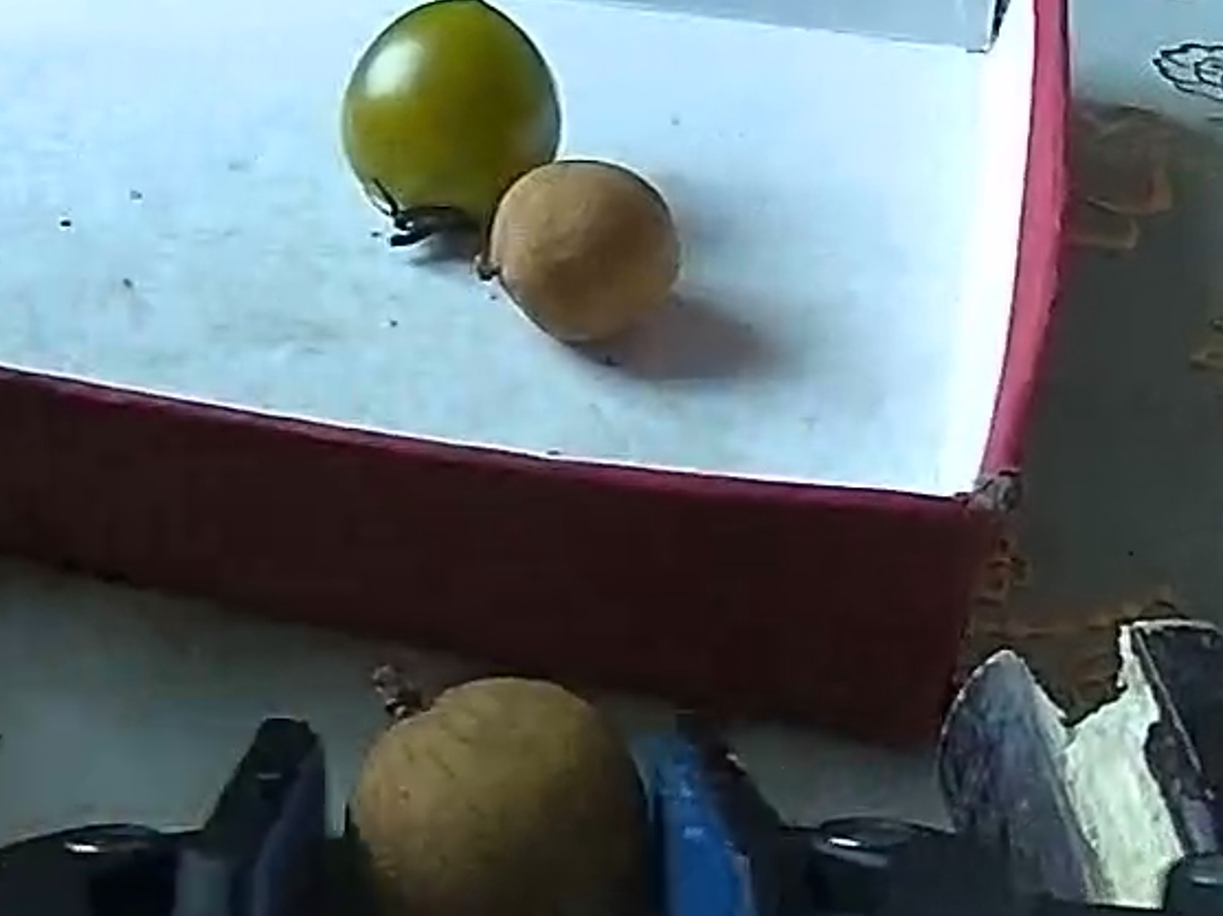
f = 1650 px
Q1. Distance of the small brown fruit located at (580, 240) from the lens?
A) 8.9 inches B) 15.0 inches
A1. A)

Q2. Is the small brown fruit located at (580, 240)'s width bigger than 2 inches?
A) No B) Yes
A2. A)

